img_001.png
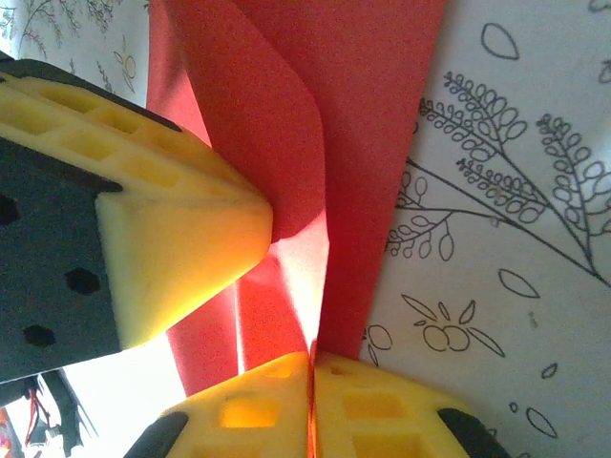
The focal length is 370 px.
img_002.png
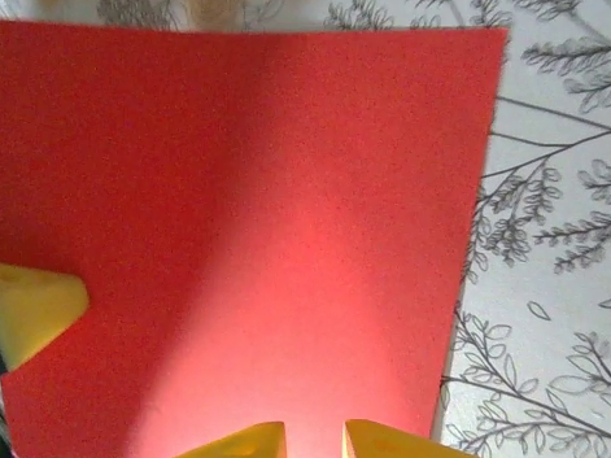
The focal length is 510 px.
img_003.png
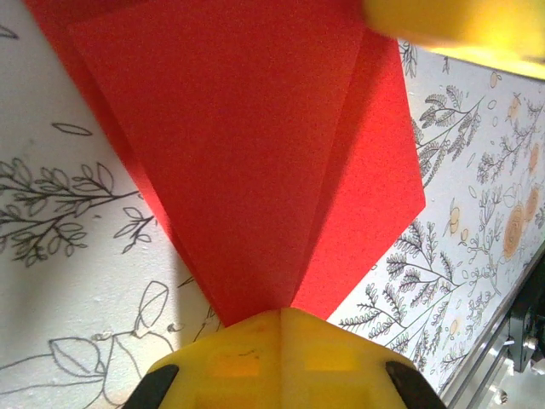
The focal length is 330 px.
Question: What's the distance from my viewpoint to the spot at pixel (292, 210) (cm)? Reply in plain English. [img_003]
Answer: That's 9.1 centimetres.

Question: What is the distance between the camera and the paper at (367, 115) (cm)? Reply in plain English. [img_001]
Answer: I'd estimate 6.9 centimetres.

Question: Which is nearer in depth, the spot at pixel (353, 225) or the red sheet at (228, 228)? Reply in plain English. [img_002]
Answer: The spot at pixel (353, 225), by the look of it.

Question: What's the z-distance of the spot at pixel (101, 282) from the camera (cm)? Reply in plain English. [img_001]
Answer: Depth: 6.7 centimetres.

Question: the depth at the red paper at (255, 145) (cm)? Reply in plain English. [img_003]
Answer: About 7.9 centimetres from the camera.

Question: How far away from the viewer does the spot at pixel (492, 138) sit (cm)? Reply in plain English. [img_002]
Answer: Around 12.1 centimetres.

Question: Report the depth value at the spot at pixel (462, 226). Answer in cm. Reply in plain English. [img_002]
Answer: It's 12.8 centimetres away.

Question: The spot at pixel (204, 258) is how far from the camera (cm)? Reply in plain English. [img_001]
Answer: 7.8 centimetres, roughly.

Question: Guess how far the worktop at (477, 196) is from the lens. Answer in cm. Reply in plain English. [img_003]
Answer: Roughly 18.0 centimetres.

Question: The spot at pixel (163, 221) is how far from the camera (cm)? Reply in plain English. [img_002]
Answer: Its depth is about 18.8 centimetres.

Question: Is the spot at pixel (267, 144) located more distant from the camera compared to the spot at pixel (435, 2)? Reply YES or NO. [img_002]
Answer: YES

